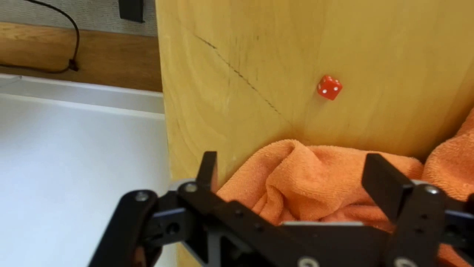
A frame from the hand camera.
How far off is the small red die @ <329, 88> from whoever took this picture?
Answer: 23.9cm
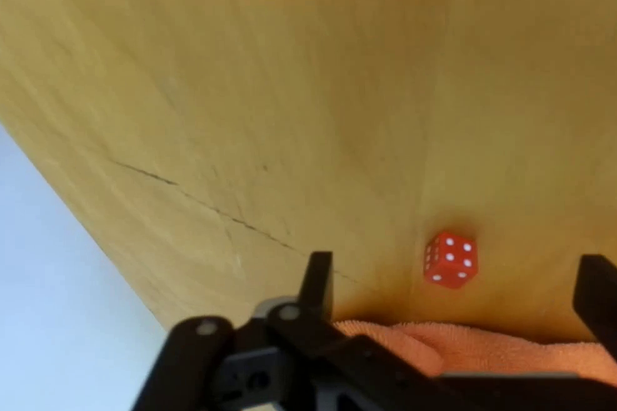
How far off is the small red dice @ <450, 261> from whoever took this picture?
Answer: 17.0cm
